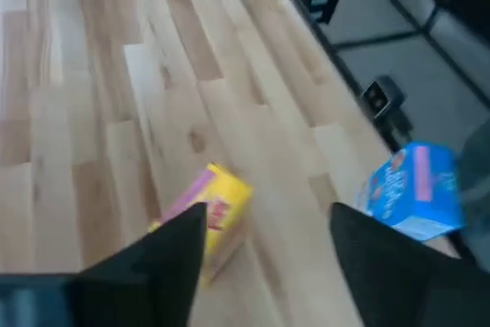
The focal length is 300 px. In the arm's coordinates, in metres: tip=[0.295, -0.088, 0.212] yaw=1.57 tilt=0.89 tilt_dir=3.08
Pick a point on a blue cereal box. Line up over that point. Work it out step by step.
Blue cereal box: pixel (408, 196)
Where the gripper would land: (239, 296)
Error right in the image ≈ 0.137 m
Error up in the image ≈ 0.066 m
Image right, in the arm's axes = (cos(yaw), sin(yaw)) = (cos(1.57), sin(1.57)) = (0.001, 1.000)
Image up, in the arm's axes = (-sin(yaw), cos(yaw)) = (-1.000, 0.001)
Move = error right × image right + error up × image up = 0.137 × (0.001, 1.000) + 0.066 × (-1.000, 0.001) = (-0.066, 0.137) m
Target = tip + move = (0.295, -0.088) + (-0.066, 0.137) = (0.229, 0.049) m
Distance to move = √((-0.066)² + 0.137²) = 0.152 m
Lined up before moving (within 0.02 m)? 0.152 ≥ 0.02, so no
